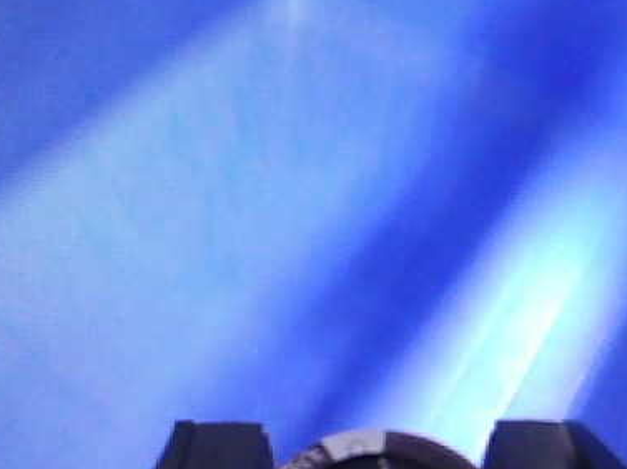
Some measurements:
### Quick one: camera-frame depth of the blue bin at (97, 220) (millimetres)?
341 mm

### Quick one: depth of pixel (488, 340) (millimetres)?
321 mm

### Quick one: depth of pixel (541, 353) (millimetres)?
318 mm

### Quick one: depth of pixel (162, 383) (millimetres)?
298 mm

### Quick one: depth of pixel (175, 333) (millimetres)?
311 mm

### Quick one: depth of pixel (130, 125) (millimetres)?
361 mm

